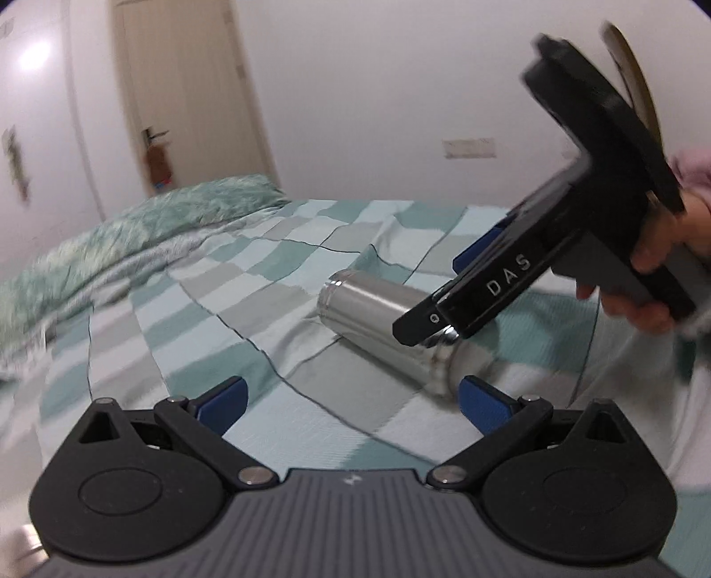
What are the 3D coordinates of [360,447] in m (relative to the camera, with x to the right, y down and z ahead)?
(0.003, 0.092, 0.189)

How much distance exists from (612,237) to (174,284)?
0.628m

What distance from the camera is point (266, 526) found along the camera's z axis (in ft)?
0.152

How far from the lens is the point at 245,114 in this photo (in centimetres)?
192.3

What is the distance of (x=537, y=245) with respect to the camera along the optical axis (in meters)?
0.119

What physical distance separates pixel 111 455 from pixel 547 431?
11.8 cm

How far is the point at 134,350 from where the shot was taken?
0.363 m

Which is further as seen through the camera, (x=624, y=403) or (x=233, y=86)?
(x=233, y=86)

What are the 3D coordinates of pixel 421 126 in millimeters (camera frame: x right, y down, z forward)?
(310, -806, 1406)

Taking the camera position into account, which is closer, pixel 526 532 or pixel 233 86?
pixel 526 532

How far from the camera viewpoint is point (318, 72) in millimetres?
1575

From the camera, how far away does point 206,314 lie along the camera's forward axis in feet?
1.355

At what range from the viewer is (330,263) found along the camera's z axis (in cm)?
44.6

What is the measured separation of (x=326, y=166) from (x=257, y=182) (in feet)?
3.494

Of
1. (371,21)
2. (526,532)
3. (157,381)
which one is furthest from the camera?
(371,21)

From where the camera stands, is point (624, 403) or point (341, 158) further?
point (341, 158)

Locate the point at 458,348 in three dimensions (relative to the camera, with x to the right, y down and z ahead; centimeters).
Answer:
(5.8, 2.9, 18.2)

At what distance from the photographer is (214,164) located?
6.101 feet

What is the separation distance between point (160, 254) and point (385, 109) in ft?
4.309

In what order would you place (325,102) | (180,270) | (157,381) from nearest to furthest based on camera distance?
(157,381) → (180,270) → (325,102)

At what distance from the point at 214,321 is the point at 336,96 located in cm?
166.5

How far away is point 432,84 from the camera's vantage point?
1.248 meters

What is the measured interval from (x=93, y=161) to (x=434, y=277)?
1.928 m
